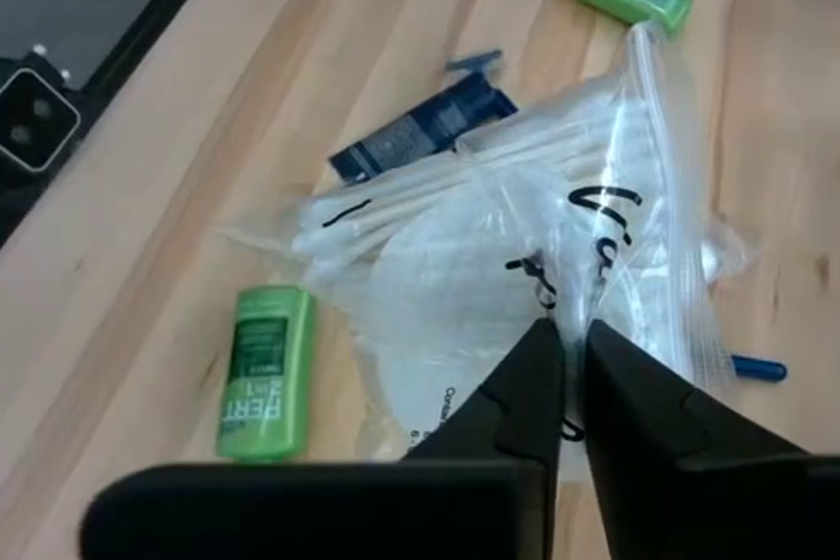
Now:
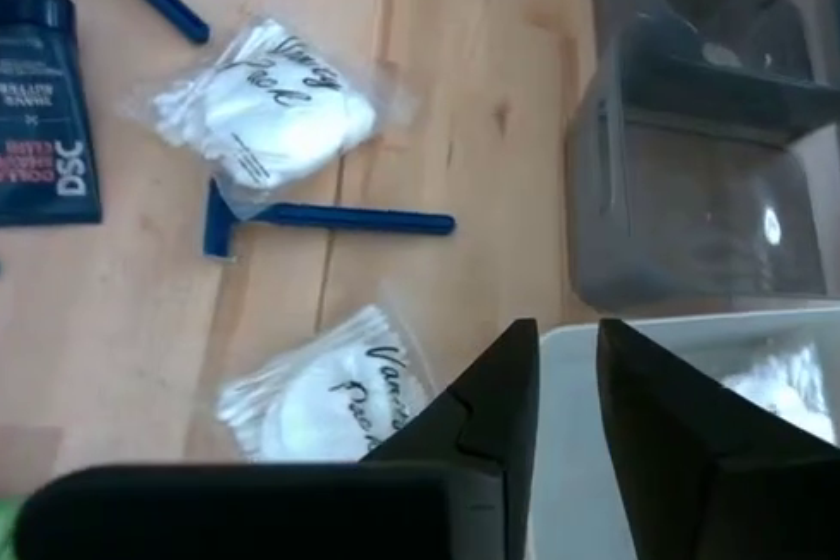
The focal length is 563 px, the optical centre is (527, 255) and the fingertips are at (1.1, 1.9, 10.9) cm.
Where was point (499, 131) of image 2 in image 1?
[821, 283]
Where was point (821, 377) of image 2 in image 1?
out of view
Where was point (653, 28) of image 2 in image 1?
out of view
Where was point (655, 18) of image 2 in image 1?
out of view
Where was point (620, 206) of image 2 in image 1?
out of view
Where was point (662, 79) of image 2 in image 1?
out of view
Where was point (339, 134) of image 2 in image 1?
[700, 276]
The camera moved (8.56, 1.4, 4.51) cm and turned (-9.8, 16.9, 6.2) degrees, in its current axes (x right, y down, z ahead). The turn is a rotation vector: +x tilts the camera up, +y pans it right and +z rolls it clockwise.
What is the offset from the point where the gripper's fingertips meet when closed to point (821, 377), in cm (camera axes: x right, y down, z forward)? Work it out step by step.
Match in image 1: out of view, so can't triangulate
Depth by eye ~ 28.1 cm
Right of the camera ~ 14.9 cm
Down from the camera ~ 6.1 cm
From the fingertips = (right, down, depth) - fingertips = (14.9, 6.1, 28.1) - (1.1, 1.9, 10.9) = (13.8, 4.2, 17.2) cm
Would closing now pinch that exact spot? no
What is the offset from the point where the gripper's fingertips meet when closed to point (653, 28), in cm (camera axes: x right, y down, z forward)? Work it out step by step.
Match in image 1: out of view, so can't triangulate
Depth by eye ~ 27.7 cm
Right of the camera = (x - centre x) * depth / focal length = (653 - 527) * 27.7 / 563 = 6.2 cm
Down from the camera = (y - centre y) * depth / focal length = (28 - 255) * 27.7 / 563 = -11.2 cm
From the fingertips = (right, down, depth) - fingertips = (6.2, -11.2, 27.7) - (1.1, 1.9, 10.9) = (5.1, -13.1, 16.8) cm
Would closing now pinch that exact spot? no
